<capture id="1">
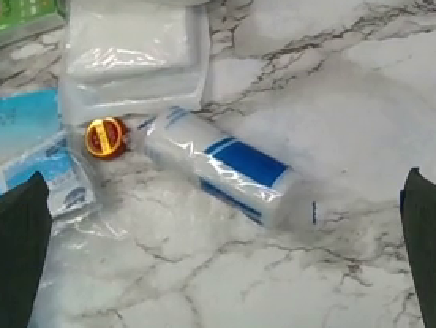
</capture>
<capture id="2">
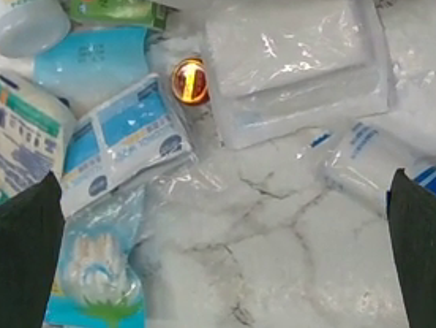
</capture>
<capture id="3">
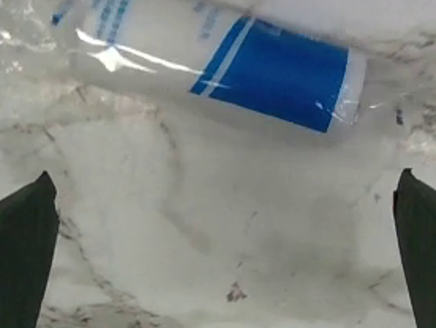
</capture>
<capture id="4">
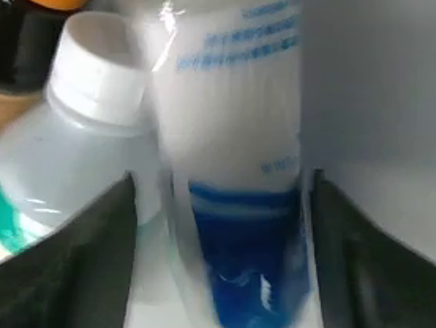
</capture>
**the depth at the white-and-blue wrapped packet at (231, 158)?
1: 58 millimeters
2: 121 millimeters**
2

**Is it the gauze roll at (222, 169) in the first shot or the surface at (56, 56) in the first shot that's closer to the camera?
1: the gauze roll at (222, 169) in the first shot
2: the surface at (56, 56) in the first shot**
1

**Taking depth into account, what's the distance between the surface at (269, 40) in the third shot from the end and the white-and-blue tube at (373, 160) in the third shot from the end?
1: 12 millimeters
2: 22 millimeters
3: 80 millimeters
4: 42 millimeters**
3

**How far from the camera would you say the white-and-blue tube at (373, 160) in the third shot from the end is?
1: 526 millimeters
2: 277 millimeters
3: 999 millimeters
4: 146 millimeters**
2

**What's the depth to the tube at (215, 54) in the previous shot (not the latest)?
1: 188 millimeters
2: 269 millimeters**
1

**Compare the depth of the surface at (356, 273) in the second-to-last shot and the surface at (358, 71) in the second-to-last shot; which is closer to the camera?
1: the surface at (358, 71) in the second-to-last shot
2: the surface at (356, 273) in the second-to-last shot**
1

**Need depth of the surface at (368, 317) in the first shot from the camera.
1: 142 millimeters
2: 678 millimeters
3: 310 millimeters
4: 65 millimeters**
3

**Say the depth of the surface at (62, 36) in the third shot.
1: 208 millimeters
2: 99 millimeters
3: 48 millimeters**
1

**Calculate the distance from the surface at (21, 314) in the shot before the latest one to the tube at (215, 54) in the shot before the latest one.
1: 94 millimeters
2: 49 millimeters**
1

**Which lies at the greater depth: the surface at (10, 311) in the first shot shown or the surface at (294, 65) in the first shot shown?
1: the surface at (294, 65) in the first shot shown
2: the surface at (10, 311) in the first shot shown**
1

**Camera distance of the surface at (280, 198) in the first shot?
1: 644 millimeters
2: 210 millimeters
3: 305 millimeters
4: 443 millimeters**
3

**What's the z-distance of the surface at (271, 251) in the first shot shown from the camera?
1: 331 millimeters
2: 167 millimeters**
1

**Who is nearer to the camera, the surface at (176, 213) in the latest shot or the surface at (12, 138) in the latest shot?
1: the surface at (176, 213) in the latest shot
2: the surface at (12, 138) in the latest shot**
1

